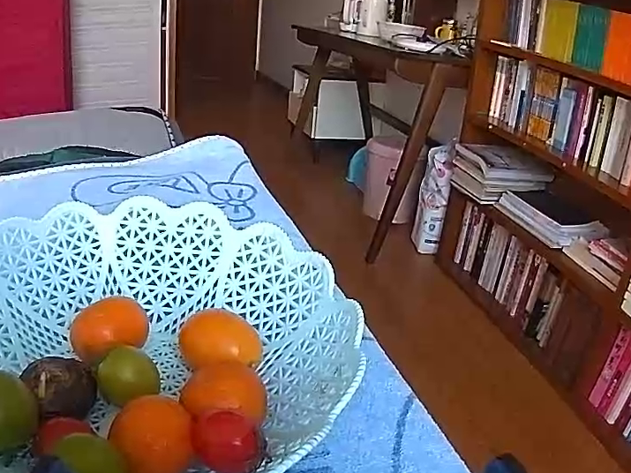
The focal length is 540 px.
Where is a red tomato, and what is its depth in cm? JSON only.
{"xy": [227, 443], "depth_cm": 19.6}
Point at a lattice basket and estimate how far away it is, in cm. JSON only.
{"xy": [2, 307], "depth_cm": 26.9}
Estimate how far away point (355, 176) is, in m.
2.525
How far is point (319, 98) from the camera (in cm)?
269.6
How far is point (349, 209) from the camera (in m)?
2.302
